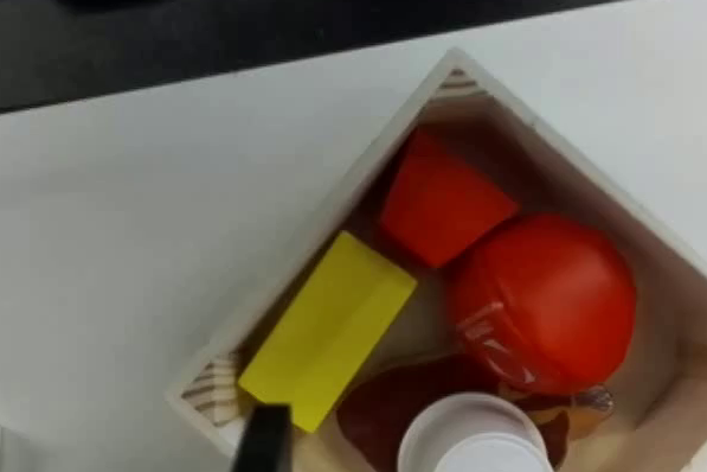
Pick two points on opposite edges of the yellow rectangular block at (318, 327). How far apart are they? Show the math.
True size ≈ 3.0 cm
Opposite edges: (288, 306), (366, 360)
Apparent size = √((366 - 288)² + (360 - 306)²) = 95 px
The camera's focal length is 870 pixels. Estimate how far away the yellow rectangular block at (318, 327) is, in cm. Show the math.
Depth = focal length × true size / apparent size = 870 × 3.0 / 95 = 27.5 cm
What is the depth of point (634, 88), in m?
0.304
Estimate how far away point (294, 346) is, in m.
0.276
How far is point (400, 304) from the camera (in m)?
0.275
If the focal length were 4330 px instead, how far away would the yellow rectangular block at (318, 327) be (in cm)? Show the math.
Depth = focal length × true size / apparent size = 4330 × 3.0 / 95 = 136.7 cm
